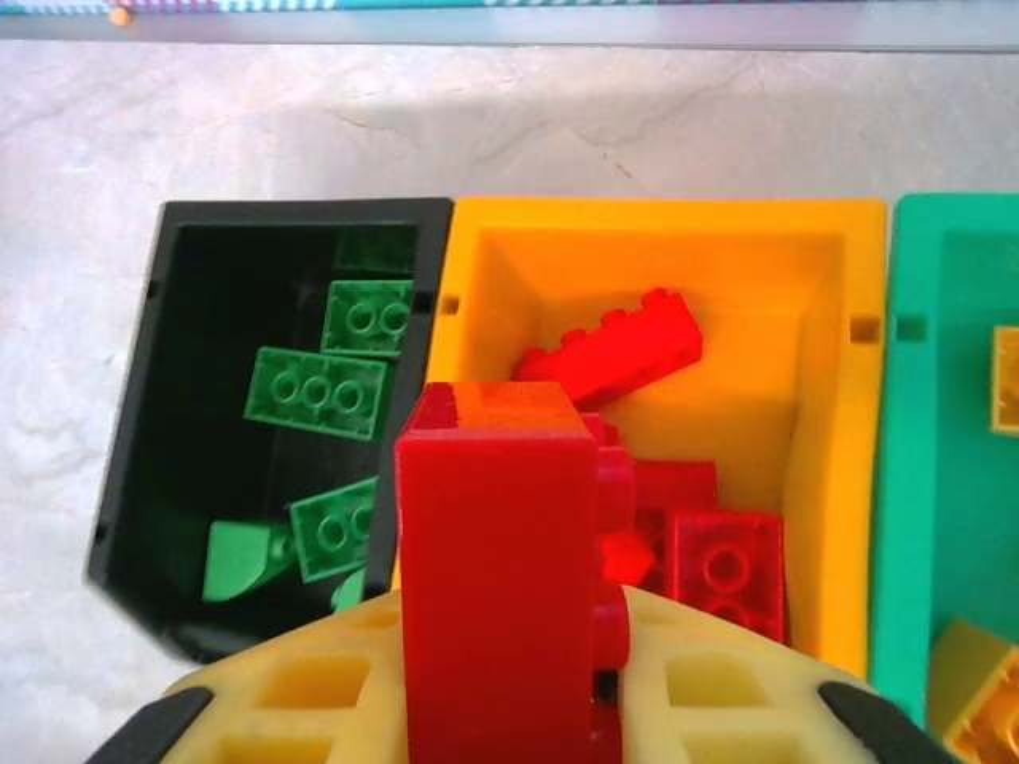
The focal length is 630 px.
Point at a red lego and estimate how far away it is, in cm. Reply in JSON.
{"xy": [497, 573], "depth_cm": 5.6}
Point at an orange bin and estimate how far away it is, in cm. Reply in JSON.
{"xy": [828, 430], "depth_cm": 15.9}
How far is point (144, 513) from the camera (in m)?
0.229
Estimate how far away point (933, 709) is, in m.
0.173
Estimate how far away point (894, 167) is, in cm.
23.0
